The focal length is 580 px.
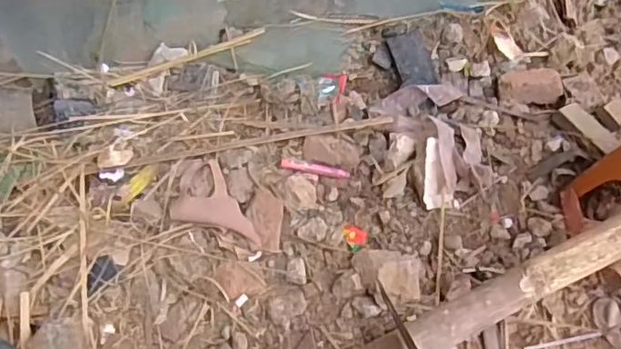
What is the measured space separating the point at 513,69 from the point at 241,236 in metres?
0.51

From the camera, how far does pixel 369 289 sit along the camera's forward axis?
0.72m

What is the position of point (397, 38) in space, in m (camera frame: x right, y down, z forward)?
(0.140, -0.219, 0.942)

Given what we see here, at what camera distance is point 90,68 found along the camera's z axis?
0.85 metres

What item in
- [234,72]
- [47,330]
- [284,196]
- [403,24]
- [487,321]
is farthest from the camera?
[403,24]

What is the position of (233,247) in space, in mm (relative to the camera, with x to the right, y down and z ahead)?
(-98, 93, 743)

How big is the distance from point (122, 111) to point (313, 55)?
298 mm

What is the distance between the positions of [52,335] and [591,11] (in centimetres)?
98.6

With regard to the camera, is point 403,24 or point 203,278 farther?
point 403,24

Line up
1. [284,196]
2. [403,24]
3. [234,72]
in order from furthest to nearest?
[403,24] → [234,72] → [284,196]

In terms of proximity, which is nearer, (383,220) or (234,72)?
(383,220)

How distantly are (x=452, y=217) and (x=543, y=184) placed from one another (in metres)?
0.14

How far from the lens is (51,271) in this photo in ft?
2.32

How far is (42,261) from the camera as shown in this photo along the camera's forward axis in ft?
2.34

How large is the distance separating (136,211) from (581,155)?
0.62 m

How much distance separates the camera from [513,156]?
84.6 centimetres

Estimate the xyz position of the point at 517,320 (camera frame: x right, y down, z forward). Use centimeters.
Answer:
(26.1, 18.4, 73.7)

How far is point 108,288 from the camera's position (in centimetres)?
71.0

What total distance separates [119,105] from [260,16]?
273 millimetres

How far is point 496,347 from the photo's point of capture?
0.72m

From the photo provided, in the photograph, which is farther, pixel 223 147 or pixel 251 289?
pixel 223 147

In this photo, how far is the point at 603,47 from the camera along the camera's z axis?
944 mm

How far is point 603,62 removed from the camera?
93.1 cm
